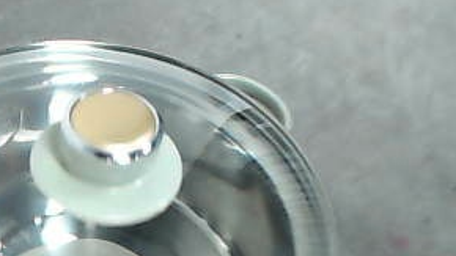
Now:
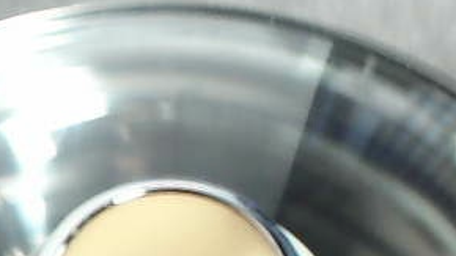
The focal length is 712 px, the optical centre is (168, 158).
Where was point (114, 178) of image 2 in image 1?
hidden
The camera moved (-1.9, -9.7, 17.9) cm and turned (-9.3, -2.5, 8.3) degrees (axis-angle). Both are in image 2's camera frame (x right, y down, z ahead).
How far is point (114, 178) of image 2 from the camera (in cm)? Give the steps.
In image 1: hidden, so can't triangulate
Estimated depth: about 21.6 cm
